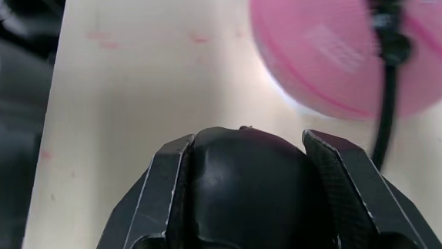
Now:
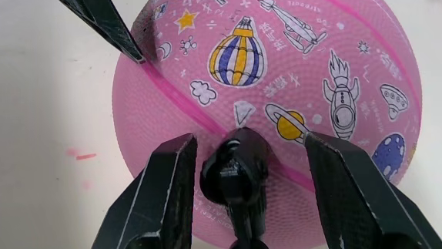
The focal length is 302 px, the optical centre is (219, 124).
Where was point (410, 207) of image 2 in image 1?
on the gripper
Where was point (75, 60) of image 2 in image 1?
out of view
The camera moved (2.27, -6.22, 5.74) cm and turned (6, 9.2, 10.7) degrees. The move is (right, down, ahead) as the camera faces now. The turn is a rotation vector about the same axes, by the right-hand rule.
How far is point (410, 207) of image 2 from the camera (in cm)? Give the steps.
In image 1: it moves with the camera, so can't triangulate
Depth ~ 6.3 cm
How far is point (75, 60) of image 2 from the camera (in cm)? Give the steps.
In image 1: out of view, so can't triangulate
Depth ~ 28.7 cm
